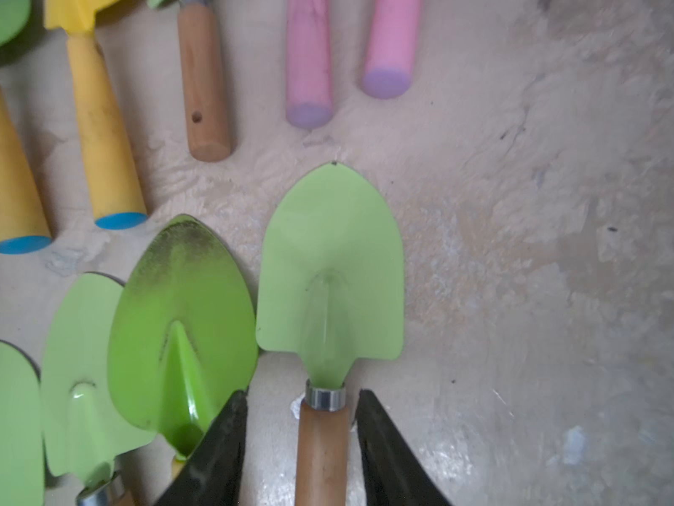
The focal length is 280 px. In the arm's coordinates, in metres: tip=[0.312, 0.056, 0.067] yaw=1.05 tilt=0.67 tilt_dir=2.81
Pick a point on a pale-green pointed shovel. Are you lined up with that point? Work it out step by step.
Pale-green pointed shovel: pixel (330, 263)
Spot straight below the gripper: (314, 388)
Gap right in the image ≈ 0.007 m
Gap up in the image ≈ 0.054 m
Image right, in the arm's axes = (cos(yaw), sin(yaw)) = (cos(1.05), sin(1.05)) = (0.498, 0.867)
Image up, in the arm's axes = (-sin(yaw), cos(yaw)) = (-0.867, 0.498)
Move = gap right × image right + gap up × image up = 0.007 × (0.498, 0.867) + 0.054 × (-0.867, 0.498) = (-0.043, 0.033) m
Goal = tip + move = (0.312, 0.056) + (-0.043, 0.033) = (0.269, 0.089) m
Distance to move = √((-0.043)² + 0.033²) = 0.054 m
Lined up (within 0.02 m)? 0.054 ≥ 0.02, so no
